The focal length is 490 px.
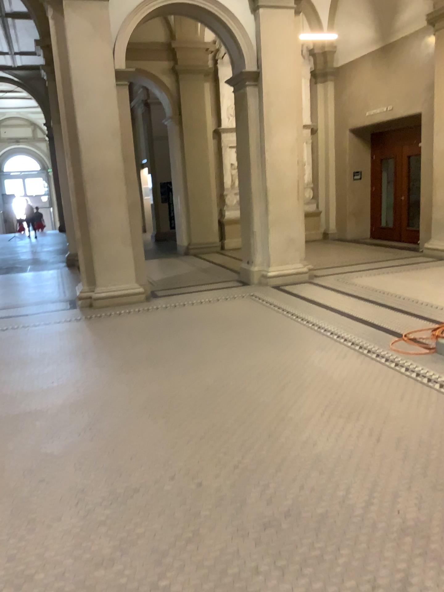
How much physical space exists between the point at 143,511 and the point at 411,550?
122 centimetres

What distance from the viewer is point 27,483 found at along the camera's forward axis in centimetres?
268

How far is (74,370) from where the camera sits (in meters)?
4.38

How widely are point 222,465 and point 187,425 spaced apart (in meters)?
0.55

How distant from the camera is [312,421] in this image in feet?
10.6

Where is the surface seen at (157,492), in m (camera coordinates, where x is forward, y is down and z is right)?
(2.54, 1.05, -0.33)

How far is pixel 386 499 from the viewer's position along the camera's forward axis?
238cm

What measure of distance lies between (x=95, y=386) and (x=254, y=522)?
6.90 ft

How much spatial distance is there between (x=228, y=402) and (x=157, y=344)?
5.23ft

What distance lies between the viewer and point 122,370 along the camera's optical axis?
14.2 ft

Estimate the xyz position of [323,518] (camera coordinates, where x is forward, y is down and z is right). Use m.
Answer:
(2.28, 1.05, 0.47)

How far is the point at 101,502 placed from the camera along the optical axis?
2.48m

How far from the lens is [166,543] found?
7.11ft

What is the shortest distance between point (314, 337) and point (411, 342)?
0.90m

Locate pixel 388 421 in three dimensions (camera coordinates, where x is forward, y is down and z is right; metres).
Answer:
(3.16, 0.84, 1.07)

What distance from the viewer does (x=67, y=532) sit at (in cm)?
227

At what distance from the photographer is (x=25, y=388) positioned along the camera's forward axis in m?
4.02
